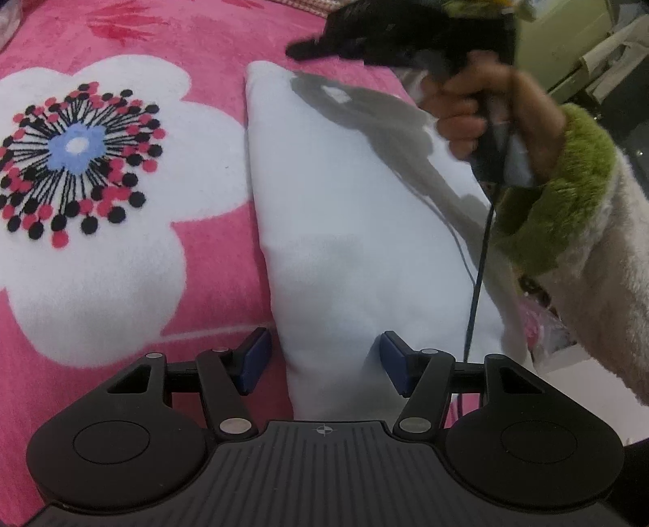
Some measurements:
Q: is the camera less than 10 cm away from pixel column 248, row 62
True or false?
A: false
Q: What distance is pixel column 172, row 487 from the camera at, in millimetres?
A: 40 mm
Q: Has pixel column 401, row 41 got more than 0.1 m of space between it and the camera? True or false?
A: true
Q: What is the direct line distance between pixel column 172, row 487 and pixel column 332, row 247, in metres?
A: 0.136 m
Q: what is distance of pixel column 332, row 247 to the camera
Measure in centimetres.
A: 16.1 cm
